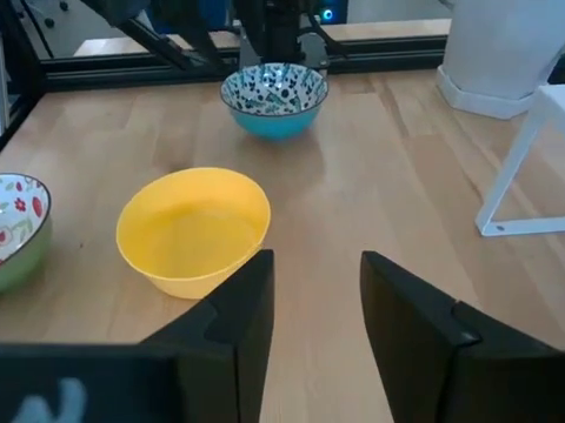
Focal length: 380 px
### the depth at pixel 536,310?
301 mm

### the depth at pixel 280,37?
521 mm

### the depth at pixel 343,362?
276 mm

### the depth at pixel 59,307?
318 mm

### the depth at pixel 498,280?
324 mm

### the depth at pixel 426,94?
580 mm

